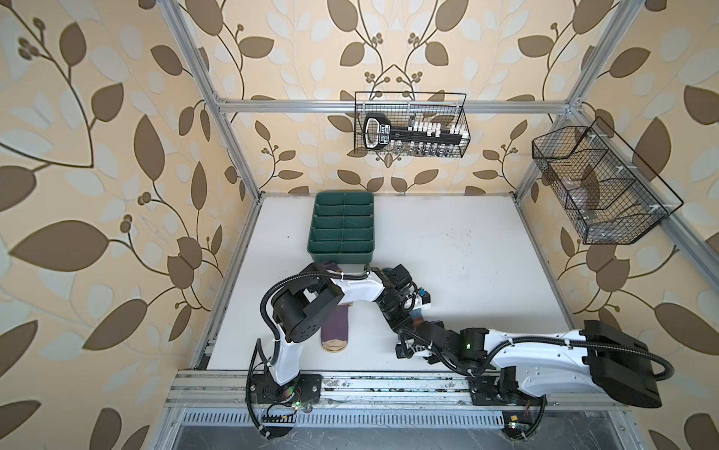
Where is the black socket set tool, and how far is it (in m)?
(379, 133), 0.852 m
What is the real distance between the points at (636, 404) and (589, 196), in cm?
56.2
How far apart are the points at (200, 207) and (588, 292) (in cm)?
125.9
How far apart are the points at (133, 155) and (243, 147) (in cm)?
46.5
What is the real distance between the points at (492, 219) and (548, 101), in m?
0.462
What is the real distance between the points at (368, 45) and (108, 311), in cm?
92.1
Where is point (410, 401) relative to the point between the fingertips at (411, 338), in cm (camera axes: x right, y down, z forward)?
-1.7, 13.2, -9.1
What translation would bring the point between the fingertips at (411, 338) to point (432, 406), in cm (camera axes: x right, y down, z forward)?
4.1, 13.9, -10.0
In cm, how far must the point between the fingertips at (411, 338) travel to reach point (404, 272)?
22.2
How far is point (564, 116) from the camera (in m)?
0.936
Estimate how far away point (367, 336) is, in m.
0.838
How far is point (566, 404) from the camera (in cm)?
73.5
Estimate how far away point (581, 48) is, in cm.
80.9
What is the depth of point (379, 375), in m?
0.779
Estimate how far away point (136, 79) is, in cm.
64.6
